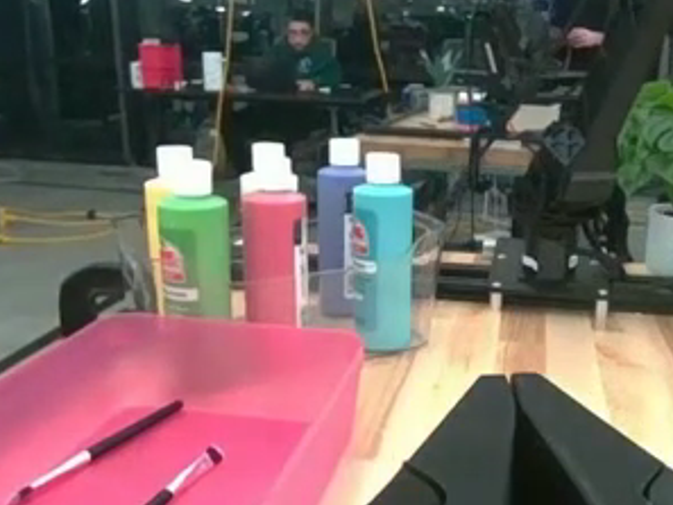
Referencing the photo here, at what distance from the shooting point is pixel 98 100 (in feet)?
16.21

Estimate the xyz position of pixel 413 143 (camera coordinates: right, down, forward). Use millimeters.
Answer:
(221, -303, 2067)

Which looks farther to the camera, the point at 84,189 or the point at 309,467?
the point at 84,189

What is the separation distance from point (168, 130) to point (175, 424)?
13.557 feet

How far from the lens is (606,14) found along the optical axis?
0.60 metres

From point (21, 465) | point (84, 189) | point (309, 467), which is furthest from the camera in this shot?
point (84, 189)

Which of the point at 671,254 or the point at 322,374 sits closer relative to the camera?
the point at 322,374

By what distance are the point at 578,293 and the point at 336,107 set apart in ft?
10.78

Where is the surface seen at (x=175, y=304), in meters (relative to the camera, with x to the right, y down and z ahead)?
(-0.117, 0.040, 0.572)

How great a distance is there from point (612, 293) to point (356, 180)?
0.965 ft

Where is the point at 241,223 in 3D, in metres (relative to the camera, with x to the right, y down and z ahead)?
(-0.074, -0.023, 0.617)

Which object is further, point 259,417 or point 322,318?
point 322,318

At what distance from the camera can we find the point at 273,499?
12.94 inches

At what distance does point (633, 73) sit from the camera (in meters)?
0.60

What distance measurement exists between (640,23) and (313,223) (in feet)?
1.11

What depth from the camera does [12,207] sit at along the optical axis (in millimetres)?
4608

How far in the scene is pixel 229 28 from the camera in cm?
438.6

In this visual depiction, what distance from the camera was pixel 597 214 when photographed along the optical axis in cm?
72.5

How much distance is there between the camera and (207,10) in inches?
181.79

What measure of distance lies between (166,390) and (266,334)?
0.09 m

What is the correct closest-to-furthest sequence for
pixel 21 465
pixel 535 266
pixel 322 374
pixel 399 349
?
pixel 21 465, pixel 322 374, pixel 399 349, pixel 535 266

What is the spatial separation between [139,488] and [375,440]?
151 millimetres

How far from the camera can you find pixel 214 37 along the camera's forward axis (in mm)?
4633
